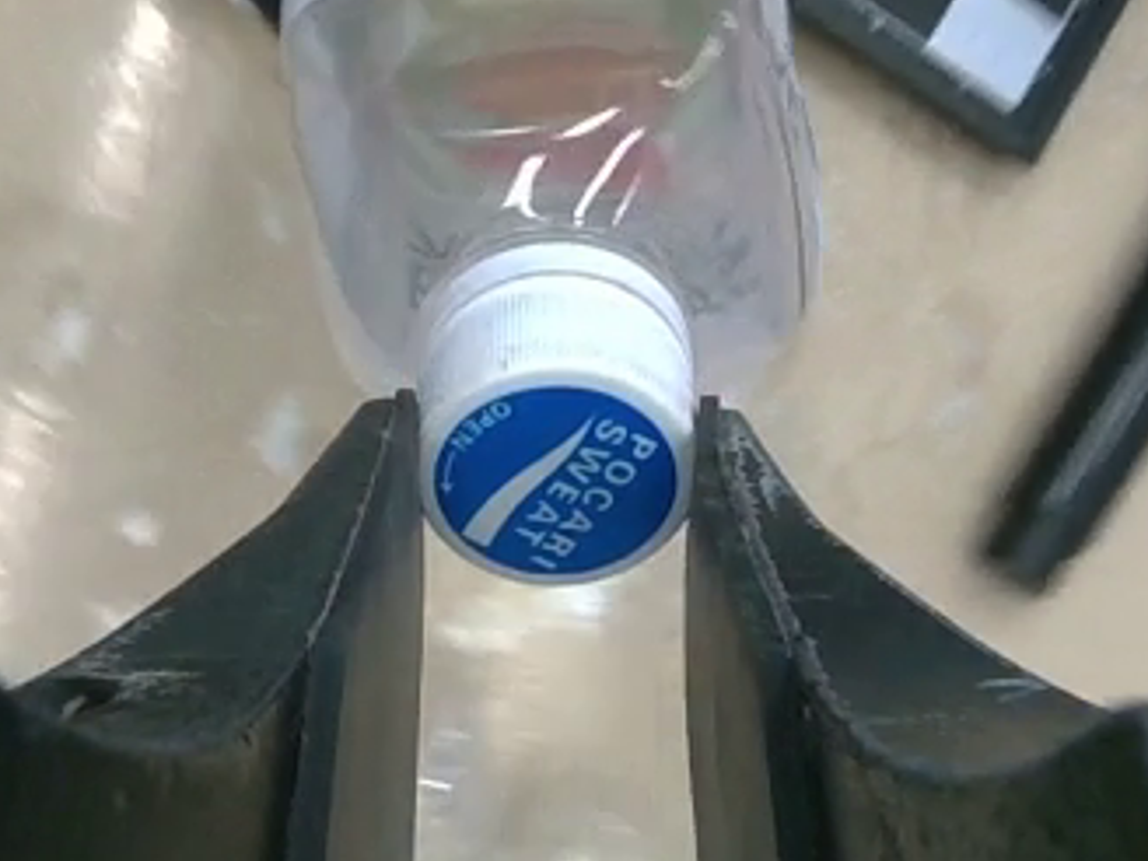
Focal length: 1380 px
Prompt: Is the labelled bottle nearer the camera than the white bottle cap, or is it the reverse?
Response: The white bottle cap

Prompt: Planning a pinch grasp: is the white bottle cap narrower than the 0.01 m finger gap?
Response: No

